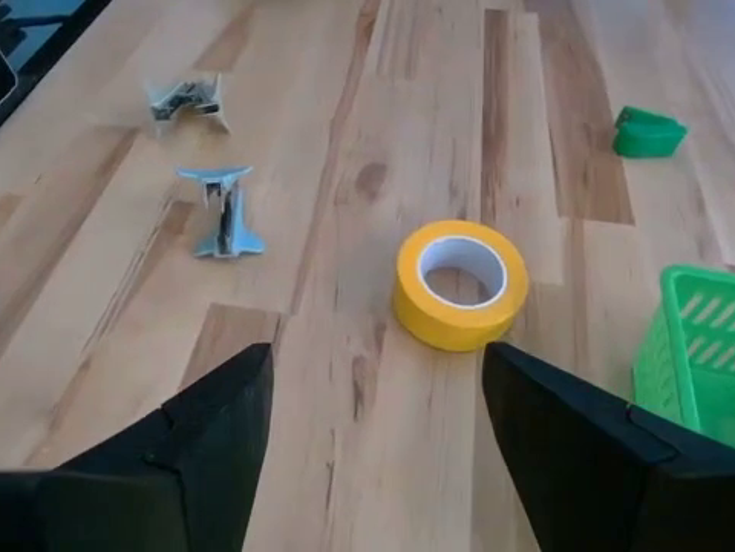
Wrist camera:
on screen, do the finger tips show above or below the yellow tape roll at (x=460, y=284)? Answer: below
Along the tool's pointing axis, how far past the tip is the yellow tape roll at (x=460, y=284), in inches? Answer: 5.8
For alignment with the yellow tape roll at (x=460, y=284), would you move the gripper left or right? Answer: right
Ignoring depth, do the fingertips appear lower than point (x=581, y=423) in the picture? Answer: no
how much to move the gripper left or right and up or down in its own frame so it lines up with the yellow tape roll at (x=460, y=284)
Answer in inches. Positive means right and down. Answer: (2.1, 1.6)
